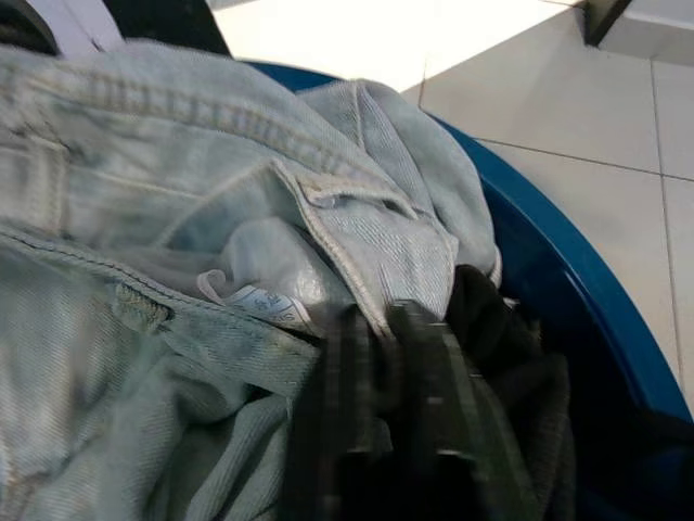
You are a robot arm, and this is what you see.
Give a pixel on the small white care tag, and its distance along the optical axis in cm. (256,297), 11 cm
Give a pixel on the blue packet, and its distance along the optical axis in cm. This image doesn't seem to have a blue packet in it.
